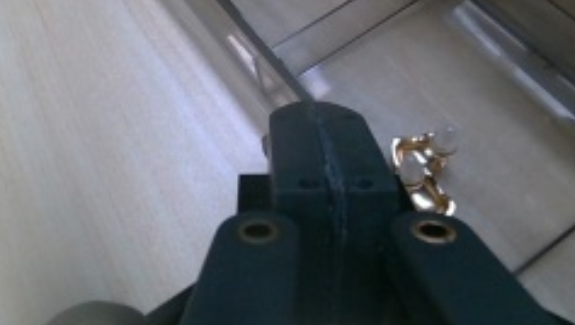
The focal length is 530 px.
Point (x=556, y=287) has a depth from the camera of twelve centimetres.
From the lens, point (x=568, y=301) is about eleven centimetres away.
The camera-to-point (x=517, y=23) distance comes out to fifteen centimetres.
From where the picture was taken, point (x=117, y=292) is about twelve centimetres away.
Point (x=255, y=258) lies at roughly six centimetres from the camera.
